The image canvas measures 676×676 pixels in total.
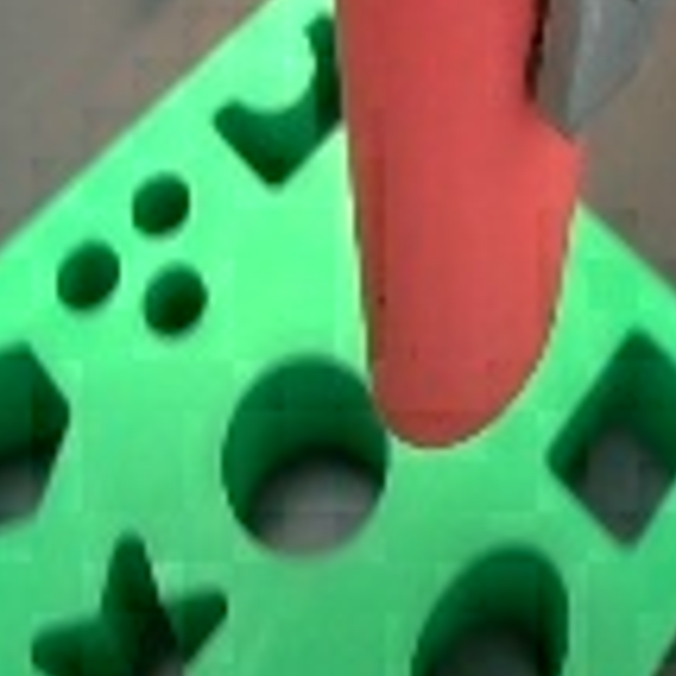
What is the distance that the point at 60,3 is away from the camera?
0.469 meters

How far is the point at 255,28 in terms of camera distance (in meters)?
0.391

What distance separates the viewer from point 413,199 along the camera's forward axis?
148 millimetres

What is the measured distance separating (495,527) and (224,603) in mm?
83

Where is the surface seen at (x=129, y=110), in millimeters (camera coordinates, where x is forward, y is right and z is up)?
(443, -92, 77)

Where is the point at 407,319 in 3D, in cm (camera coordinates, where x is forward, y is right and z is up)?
(17.1, 1.2, 0.3)

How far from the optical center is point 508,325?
17.3 cm

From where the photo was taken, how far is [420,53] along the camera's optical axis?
12.6 centimetres

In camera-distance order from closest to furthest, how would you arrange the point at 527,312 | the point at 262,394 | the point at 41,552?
the point at 527,312
the point at 41,552
the point at 262,394

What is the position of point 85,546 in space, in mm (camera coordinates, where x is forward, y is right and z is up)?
(313, -75, -46)

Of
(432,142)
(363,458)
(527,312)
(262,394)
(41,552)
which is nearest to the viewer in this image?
(432,142)

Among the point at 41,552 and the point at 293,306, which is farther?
the point at 293,306

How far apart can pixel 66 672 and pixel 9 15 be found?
25.1 centimetres

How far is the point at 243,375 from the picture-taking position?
1.090 feet

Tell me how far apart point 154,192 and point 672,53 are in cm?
24.1

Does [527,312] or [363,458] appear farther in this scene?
[363,458]

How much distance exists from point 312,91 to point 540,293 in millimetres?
227

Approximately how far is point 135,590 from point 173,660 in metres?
0.029

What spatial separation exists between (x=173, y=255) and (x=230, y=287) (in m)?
0.023

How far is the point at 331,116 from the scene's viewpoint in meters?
0.420

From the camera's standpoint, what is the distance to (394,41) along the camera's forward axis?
0.126 m

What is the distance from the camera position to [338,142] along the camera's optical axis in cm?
36.6

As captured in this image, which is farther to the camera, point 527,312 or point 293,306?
point 293,306
